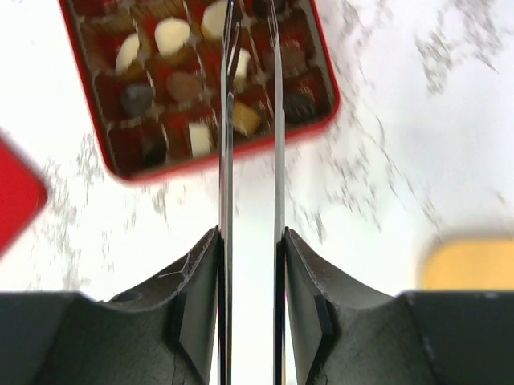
Input: Hand placement for shoving the lid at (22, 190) toward the gripper: right or left side of it, from the camera's view?
Output: left
Input: To separate the lid from the gripper, is it good advice to move the lid toward the camera image's left?
Output: yes
